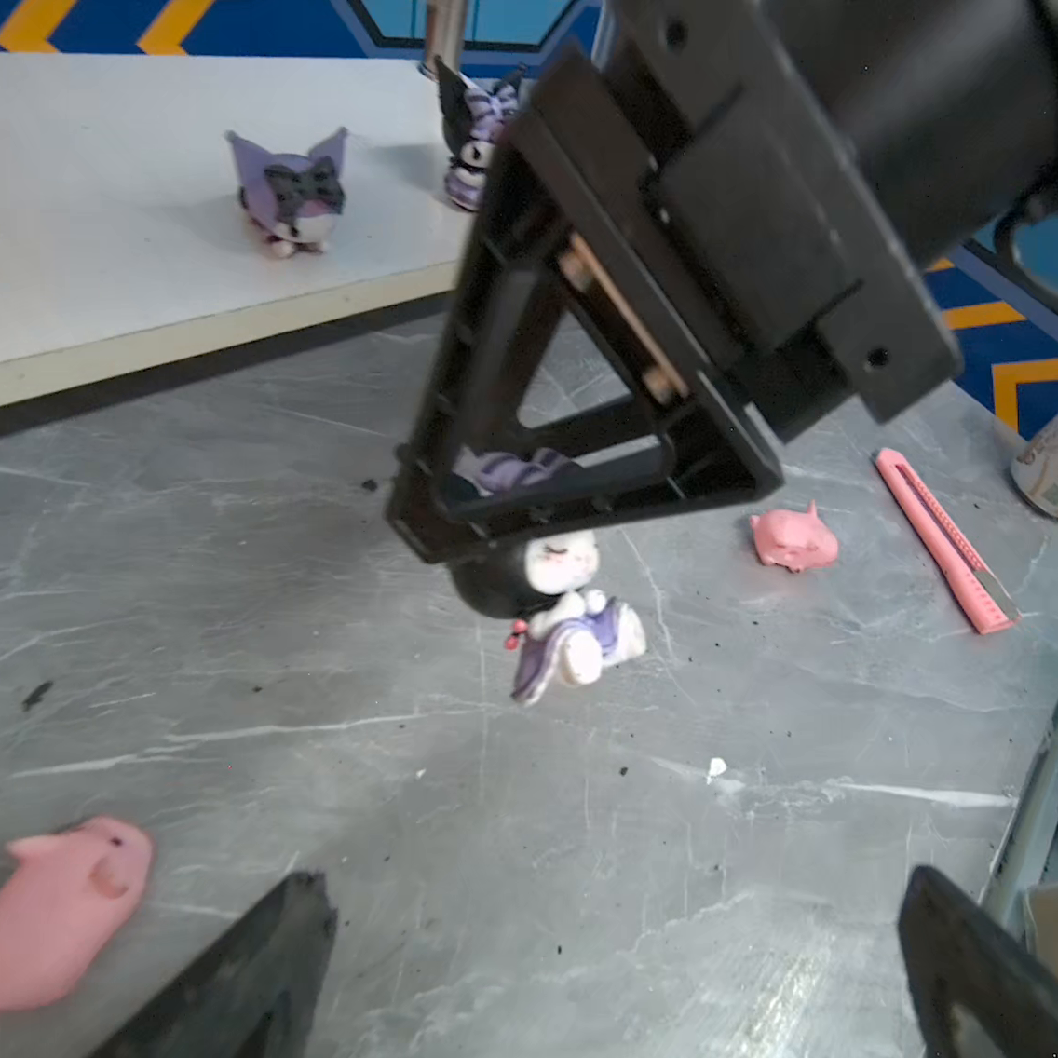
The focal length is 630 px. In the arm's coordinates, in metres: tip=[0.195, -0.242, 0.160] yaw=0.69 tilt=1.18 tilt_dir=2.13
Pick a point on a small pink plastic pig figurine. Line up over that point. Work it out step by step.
Small pink plastic pig figurine: at (68, 898)
Going straight down, the gripper lands at: (460, 1016)
Error right in the picture ≈ -0.113 m
Error up in the picture ≈ 0.020 m
Picture right, in the arm's axes = (cos(yaw), sin(yaw)) = (cos(0.69), sin(0.69)) = (0.771, 0.637)
Picture up, in the arm's axes = (-sin(yaw), cos(yaw)) = (-0.637, 0.771)
Move = error right × picture right + error up × picture up = -0.113 × (0.771, 0.637) + 0.020 × (-0.637, 0.771) = (-0.100, -0.057) m
New position = tip + move = (0.195, -0.242) + (-0.100, -0.057) = (0.095, -0.299) m
Length of the move = √((-0.100)² + (-0.057)²) = 0.115 m
Lined up before the move (within 0.02 m)? 0.115 ≥ 0.02, so no
